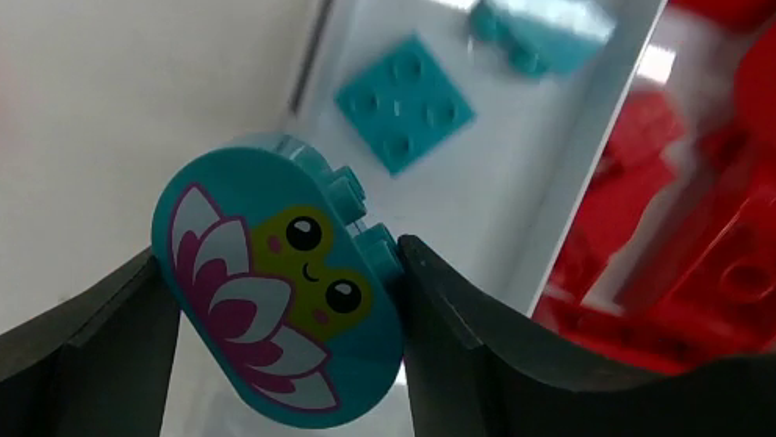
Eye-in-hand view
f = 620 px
**Question:** State the lateral offset of the teal square plate at (402, 102) with respect to the gripper tips. [mm]
**Answer:** right by 32

**Question:** Is the teal square plate at (402, 102) beyond where the jaws end up after a 20 mm advance along their pointing direction? True or false?
**Answer:** True

**Question:** What's the sideways correction so the jaws line up with the red bricks at (731, 260) (mm)?
**Answer:** right by 120

**Question:** Along the line the hand is pointing, how far ahead of the fingertips does the small teal brick at (538, 19) lie (mm)? Number only.
**Answer:** 52

**Question:** left or right to line up w/ the small teal brick at (538, 19)?
**Answer:** right

**Question:** Along the approach axis only, how far from the fingertips to the red bricks at (731, 260) (mm)? Number only.
**Answer:** 6

